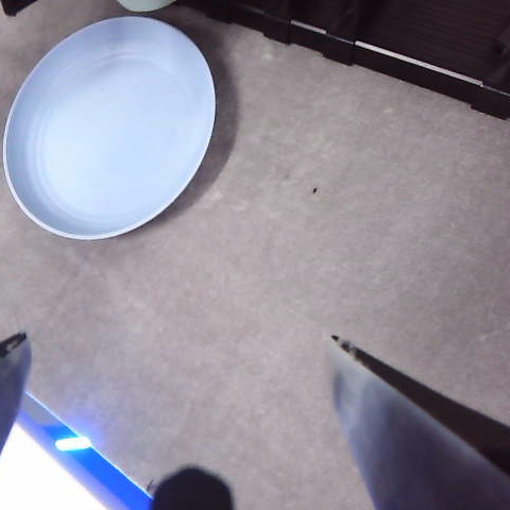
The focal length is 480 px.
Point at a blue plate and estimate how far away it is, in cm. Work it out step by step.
Pixel: (112, 126)
Edges: (37, 224), (181, 32)
Size in pixels = √((181 - 37)² + (224 - 32)²) = 240 px
Physical size ≈ 19.8 cm
Depth = focal length × physical size / size in pixels = 480 × 19.8 / 240 = 39.6 cm
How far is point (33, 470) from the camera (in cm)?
38.9
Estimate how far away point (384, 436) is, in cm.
10.4
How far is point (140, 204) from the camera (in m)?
0.40
